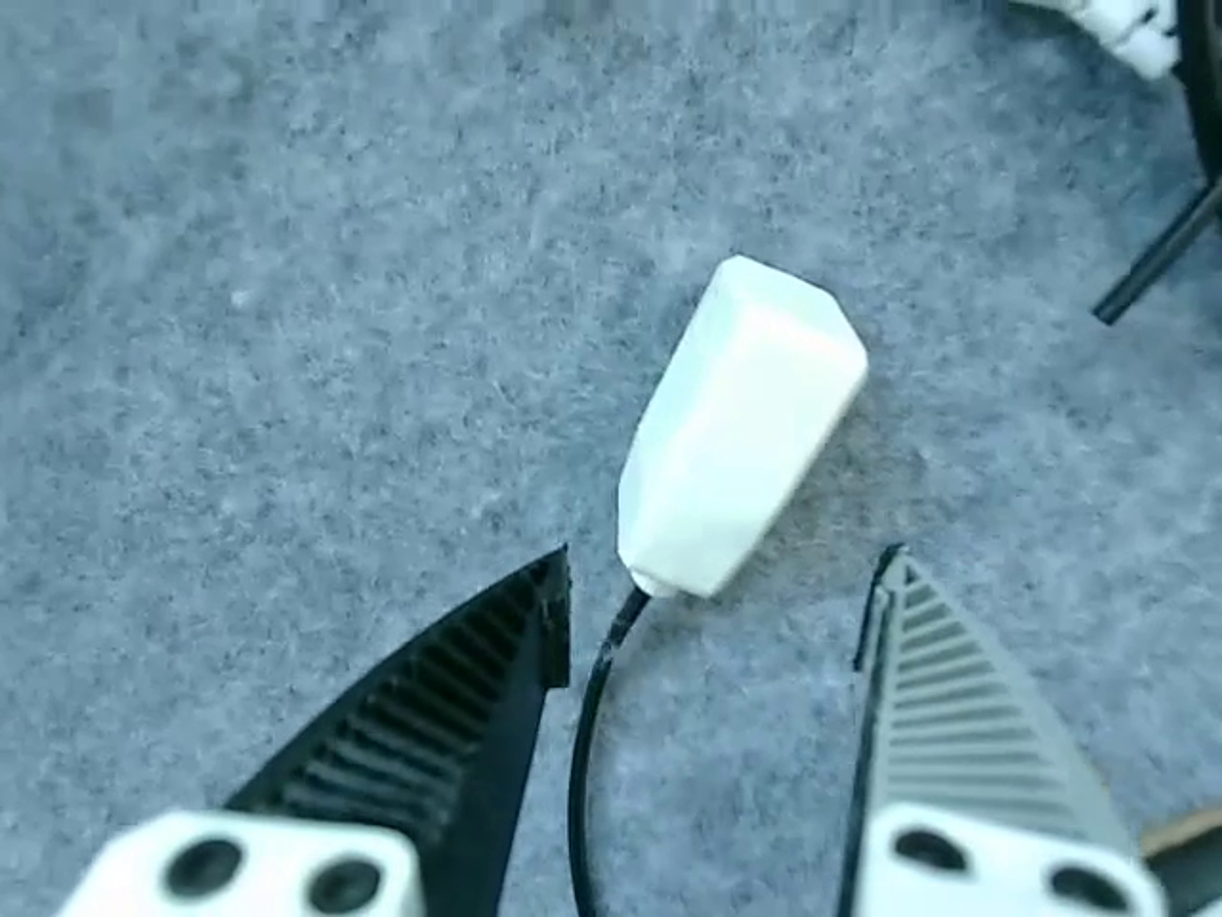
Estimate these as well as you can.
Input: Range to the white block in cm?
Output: Roughly 12.8 cm
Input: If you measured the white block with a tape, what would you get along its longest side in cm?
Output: Roughly 5.9 cm
